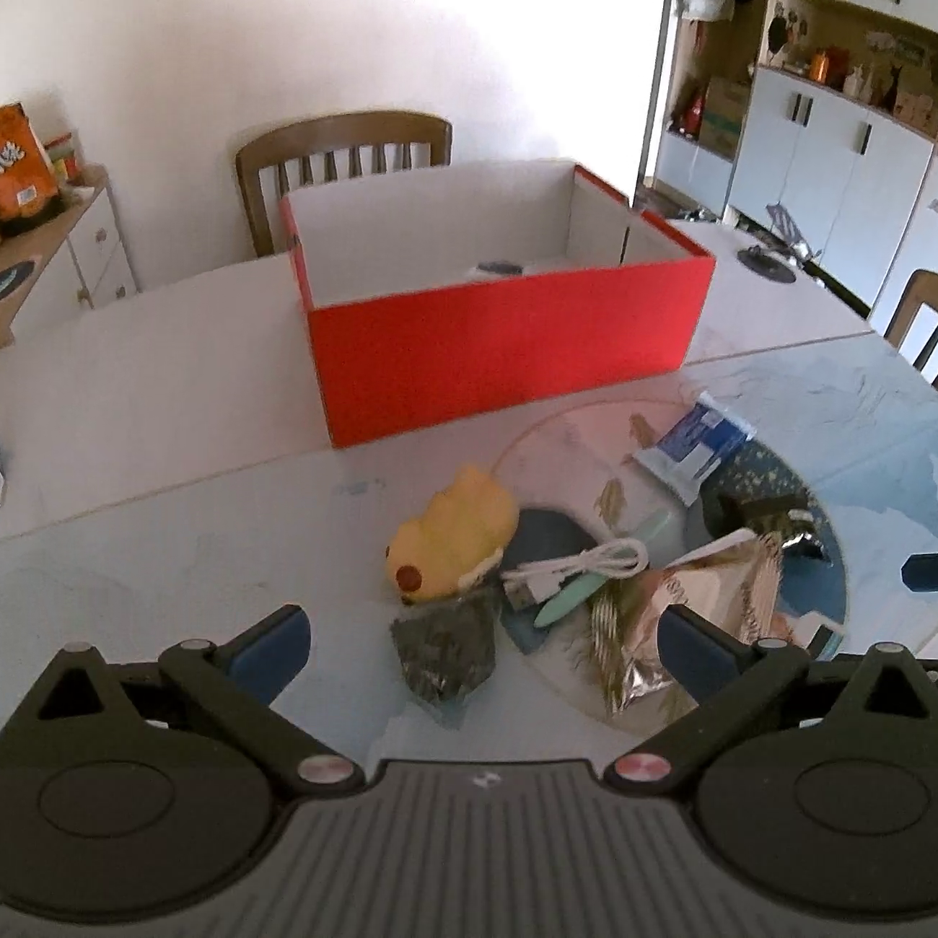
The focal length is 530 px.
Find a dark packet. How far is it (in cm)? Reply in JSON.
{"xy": [447, 650], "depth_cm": 23.1}
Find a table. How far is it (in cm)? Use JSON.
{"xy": [130, 434], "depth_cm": 34.9}
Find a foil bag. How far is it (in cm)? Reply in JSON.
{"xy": [706, 591], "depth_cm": 22.9}
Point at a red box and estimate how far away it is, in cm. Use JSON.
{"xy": [505, 347], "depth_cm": 32.7}
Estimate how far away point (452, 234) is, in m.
0.466
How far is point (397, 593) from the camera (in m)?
0.275
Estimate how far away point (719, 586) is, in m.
0.229
